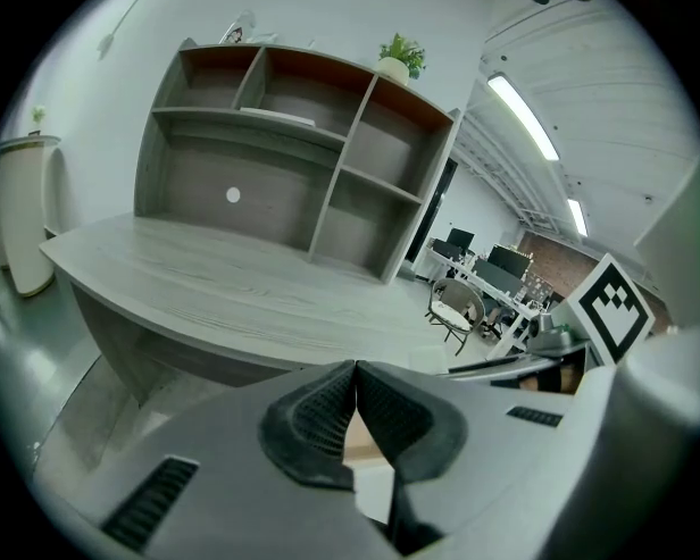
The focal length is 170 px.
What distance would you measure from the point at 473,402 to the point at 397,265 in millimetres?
488

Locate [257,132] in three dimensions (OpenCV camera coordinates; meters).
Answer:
(-0.263, -0.421, 0.358)

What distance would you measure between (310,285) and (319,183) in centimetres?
32.7

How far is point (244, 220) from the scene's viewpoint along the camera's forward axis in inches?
18.87

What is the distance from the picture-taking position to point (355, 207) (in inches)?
20.42

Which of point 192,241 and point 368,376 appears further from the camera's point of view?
point 192,241

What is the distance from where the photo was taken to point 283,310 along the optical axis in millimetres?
255

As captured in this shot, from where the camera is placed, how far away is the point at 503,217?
294.3 centimetres

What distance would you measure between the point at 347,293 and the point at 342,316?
0.09 meters

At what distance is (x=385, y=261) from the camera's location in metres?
0.56

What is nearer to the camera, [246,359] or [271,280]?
[246,359]

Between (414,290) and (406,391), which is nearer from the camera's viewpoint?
(406,391)

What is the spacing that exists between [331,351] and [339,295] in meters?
0.16

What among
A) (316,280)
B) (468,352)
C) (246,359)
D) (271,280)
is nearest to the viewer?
(246,359)

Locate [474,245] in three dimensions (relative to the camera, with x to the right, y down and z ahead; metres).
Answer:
(2.737, -0.746, 3.246)

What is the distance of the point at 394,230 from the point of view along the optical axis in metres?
0.55

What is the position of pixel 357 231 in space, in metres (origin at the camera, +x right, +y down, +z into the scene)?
(0.024, -0.162, 0.553)

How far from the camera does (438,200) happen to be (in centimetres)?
289.1

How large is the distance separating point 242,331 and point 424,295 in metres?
3.02

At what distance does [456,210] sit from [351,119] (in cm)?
340.7

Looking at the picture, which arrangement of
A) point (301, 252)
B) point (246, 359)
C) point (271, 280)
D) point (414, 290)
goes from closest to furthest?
point (246, 359) → point (271, 280) → point (301, 252) → point (414, 290)

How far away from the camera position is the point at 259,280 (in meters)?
0.30

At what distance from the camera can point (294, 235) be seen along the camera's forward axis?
0.53m
